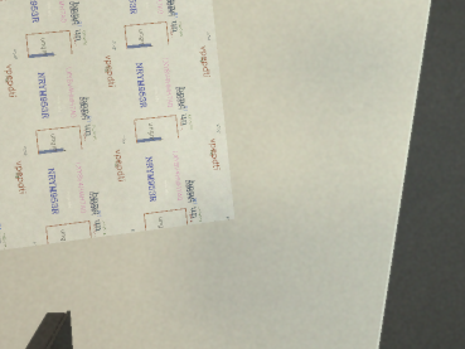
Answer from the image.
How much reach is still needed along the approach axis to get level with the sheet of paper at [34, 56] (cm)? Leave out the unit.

27.1

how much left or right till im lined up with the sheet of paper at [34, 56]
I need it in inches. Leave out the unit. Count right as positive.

-5.8

